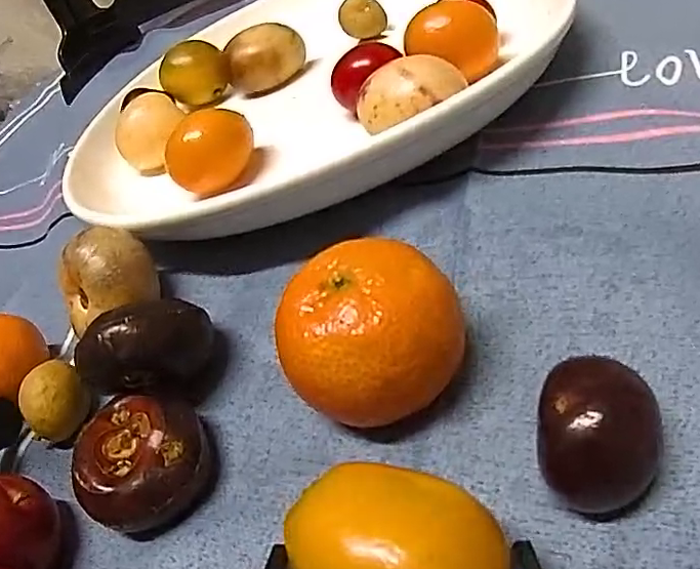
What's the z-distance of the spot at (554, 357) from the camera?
Approximately 15.0 cm
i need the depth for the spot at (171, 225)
Approximately 20.9 cm
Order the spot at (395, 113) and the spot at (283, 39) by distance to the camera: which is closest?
The spot at (395, 113)
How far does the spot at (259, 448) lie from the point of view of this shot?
Approximately 16.3 cm
